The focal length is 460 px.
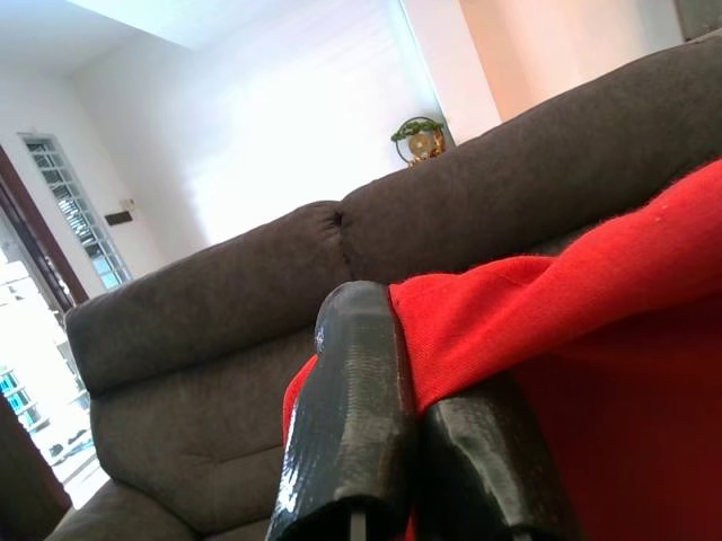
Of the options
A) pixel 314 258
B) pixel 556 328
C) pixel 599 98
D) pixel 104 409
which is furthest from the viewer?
pixel 104 409

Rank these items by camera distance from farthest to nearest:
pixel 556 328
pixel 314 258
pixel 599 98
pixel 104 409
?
pixel 104 409 > pixel 314 258 > pixel 599 98 > pixel 556 328

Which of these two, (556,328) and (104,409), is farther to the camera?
(104,409)

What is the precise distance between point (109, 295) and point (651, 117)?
1036 millimetres

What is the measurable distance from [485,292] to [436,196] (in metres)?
0.709

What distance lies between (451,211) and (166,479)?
2.424ft

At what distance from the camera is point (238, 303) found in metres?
0.856

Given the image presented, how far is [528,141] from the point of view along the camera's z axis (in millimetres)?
719

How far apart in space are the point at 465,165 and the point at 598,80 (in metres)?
0.249

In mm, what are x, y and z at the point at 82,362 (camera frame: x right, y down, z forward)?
(-584, 199, 966)

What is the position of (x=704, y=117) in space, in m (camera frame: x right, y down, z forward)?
(0.502, -0.219, 0.668)

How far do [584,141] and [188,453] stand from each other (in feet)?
2.912

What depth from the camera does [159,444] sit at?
2.957 feet

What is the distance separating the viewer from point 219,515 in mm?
861

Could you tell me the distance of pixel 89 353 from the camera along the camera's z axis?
3.129ft

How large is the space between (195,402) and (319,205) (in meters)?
0.453

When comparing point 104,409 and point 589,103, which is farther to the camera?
point 104,409

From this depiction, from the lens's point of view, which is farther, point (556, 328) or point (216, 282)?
point (216, 282)

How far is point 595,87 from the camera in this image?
0.719m

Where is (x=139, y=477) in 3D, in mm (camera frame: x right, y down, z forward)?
(-439, 415, 909)

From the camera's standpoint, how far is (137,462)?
0.911 meters

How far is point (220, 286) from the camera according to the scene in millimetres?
864

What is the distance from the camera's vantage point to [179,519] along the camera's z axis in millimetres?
884
